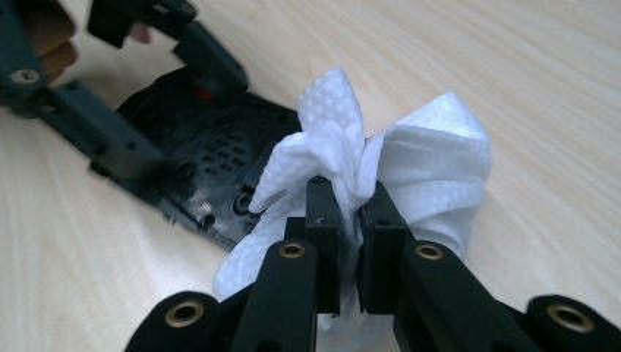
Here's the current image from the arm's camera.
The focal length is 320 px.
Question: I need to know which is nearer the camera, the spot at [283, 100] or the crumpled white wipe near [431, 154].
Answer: Between the crumpled white wipe near [431, 154] and the spot at [283, 100], the nearer to the camera turns out to be the crumpled white wipe near [431, 154].

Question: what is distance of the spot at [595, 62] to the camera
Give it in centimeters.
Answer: In camera coordinates, the spot at [595, 62] has a depth of 19.3 cm.

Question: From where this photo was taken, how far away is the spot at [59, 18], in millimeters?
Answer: The spot at [59, 18] sits 156 mm from the camera.

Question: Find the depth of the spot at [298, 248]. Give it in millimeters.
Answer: The range from the camera to the spot at [298, 248] is 70 mm.

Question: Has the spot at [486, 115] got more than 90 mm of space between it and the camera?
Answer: Yes.

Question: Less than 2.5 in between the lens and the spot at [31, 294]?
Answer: No.

